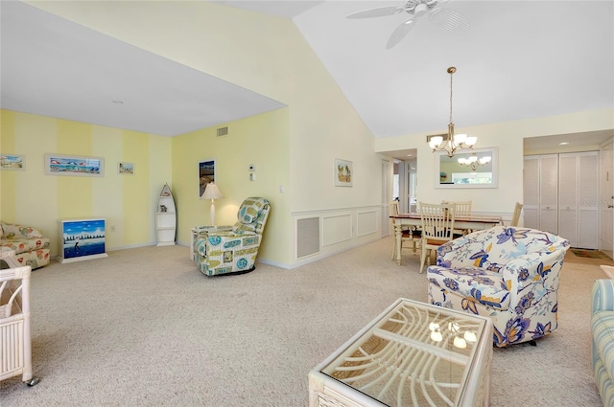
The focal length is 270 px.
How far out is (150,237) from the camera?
19.3ft

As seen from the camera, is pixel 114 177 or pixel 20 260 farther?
pixel 114 177

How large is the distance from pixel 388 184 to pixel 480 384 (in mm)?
6252

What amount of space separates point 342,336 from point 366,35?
401 cm

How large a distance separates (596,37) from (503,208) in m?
2.70

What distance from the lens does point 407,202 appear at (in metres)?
8.62

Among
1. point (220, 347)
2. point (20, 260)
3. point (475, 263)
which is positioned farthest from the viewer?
point (20, 260)

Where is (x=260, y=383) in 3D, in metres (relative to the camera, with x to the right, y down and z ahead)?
(-0.28, 1.09, 1.60)

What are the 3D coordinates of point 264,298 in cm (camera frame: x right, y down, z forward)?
(-46, 103, 289)

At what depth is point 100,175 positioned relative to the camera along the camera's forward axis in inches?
202

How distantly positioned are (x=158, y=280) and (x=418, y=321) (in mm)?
3275

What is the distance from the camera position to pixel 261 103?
391 centimetres

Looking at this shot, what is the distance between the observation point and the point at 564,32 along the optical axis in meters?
3.33

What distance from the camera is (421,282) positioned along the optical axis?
11.1 feet

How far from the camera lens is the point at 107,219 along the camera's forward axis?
524 cm

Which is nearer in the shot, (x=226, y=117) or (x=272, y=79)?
(x=272, y=79)

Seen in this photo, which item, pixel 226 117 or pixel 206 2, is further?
pixel 226 117

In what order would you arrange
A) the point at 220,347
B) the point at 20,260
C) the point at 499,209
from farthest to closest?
the point at 499,209, the point at 20,260, the point at 220,347

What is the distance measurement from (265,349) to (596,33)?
5165mm

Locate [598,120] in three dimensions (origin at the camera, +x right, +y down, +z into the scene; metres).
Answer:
(4.60, -1.32, 4.19)

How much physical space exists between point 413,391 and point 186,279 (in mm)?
3253

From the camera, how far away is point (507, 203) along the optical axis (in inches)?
192

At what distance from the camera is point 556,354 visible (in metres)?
1.87
